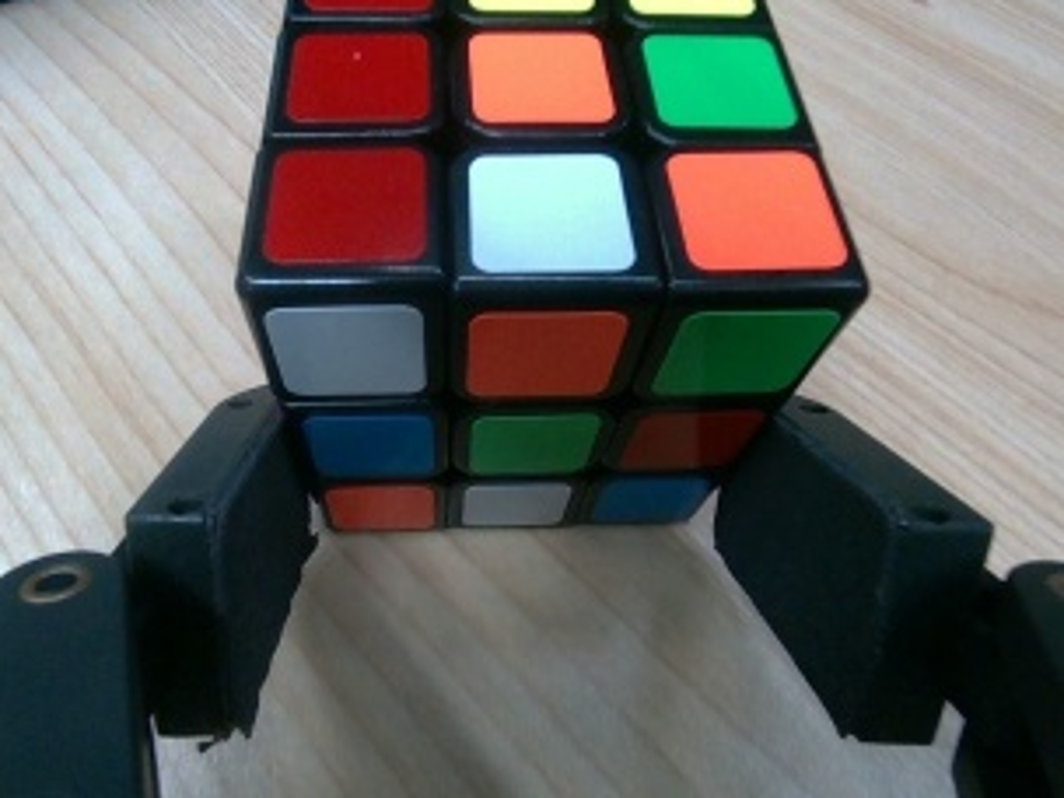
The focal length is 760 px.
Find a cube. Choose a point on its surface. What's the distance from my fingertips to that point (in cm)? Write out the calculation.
Where the fingertips would meet: pixel (500, 450), depth ≈ 11.2 cm
Cube: pixel (537, 215), depth ≈ 6.5 cm
Ahead = object depth - fingertip depth = 6.5 - 11.2 = -4.7 cm
Right of the fingertips ≈ 0.0 cm
Down from the fingertips ≈ -2.3 cm
Distance = √(ahead² + right² + down²) = √((-4.7)² + 0.0² + (-2.3)²) = 5.2 cm
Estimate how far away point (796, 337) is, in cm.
6.7
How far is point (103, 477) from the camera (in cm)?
11.6
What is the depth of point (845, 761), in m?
0.098
